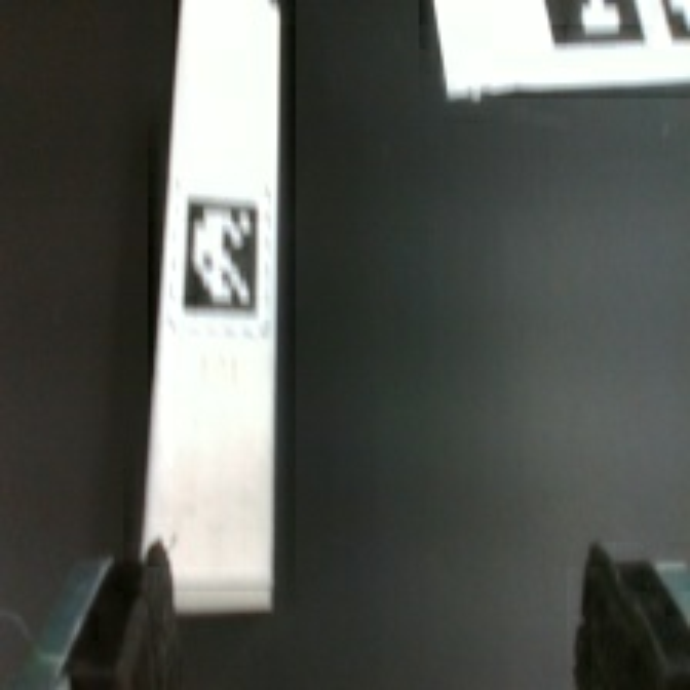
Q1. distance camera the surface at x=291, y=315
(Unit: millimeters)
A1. 168 millimeters

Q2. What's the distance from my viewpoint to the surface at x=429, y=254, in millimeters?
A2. 182 millimeters

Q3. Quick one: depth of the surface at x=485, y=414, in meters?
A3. 0.170 meters

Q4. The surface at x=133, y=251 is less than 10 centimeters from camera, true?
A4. no

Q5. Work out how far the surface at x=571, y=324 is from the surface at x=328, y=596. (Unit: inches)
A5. 4.2 inches

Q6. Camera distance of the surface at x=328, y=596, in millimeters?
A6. 149 millimeters

